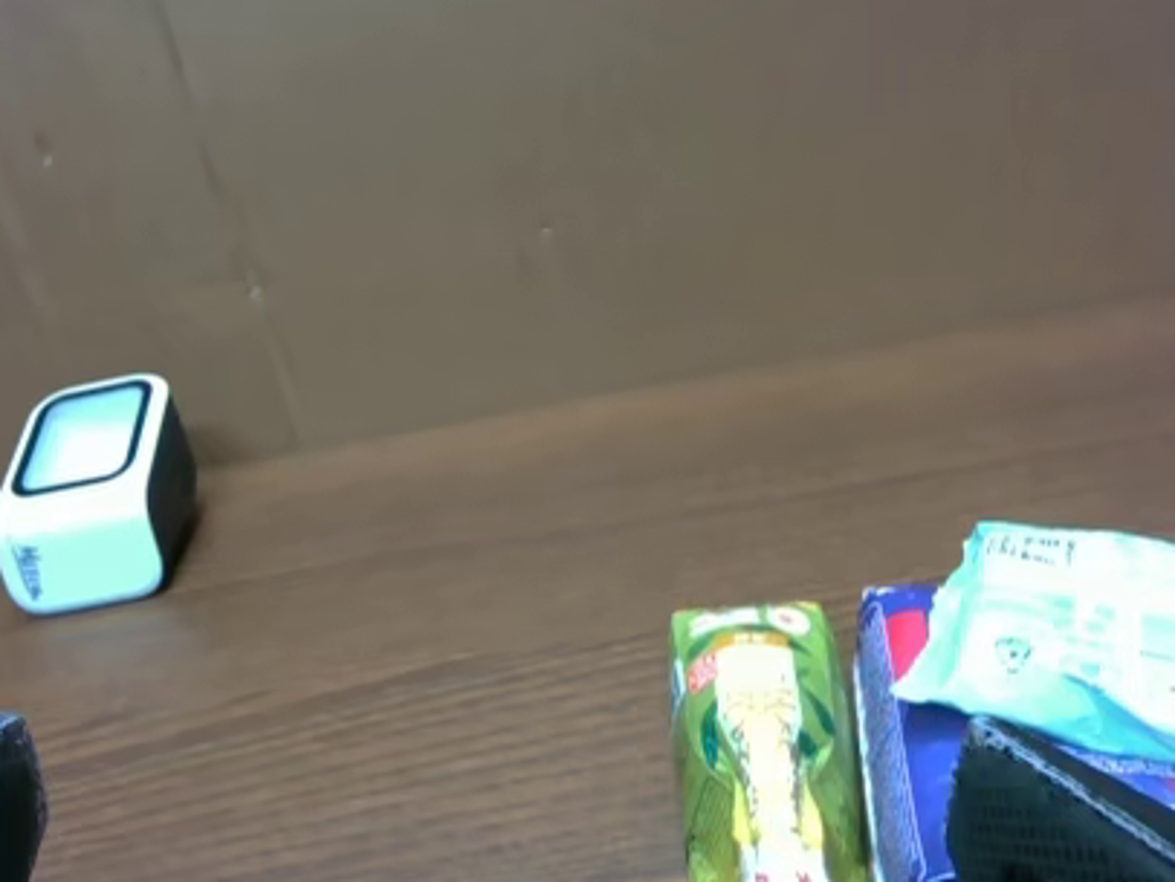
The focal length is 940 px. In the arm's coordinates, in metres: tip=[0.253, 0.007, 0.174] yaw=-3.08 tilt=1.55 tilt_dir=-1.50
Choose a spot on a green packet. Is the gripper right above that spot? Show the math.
Green packet: pixel (774, 773)
Where the gripper would land: below the picture
Error right in the picture ≈ 0.051 m
Error up in the picture ≈ 0.125 m
Picture right, in the arm's axes = (cos(yaw), sin(yaw)) = (cos(-3.08), sin(-3.08)) = (-0.998, -0.062)
Picture up, in the arm's axes = (-sin(yaw), cos(yaw)) = (0.062, -0.998)
Move = error right × picture right + error up × picture up = 0.051 × (-0.998, -0.062) + 0.125 × (0.062, -0.998) = (-0.043, -0.128) m
New position = tip + move = (0.253, 0.007) + (-0.043, -0.128) = (0.210, -0.121) m
Distance to move = √((-0.043)² + (-0.128)²) = 0.135 m
Lined up (within 0.02 m)? 0.135 ≥ 0.02, so no
